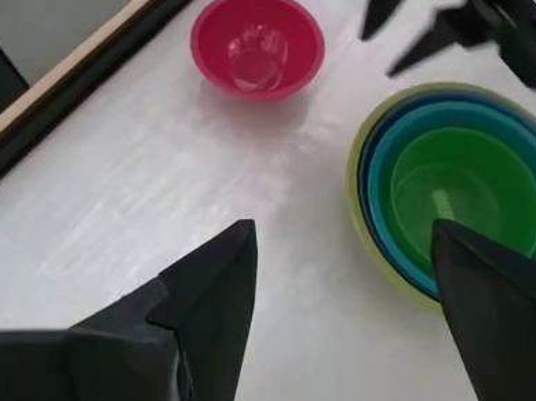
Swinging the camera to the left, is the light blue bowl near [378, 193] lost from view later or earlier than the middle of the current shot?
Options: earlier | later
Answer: earlier
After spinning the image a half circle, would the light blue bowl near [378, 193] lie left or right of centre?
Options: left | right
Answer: left
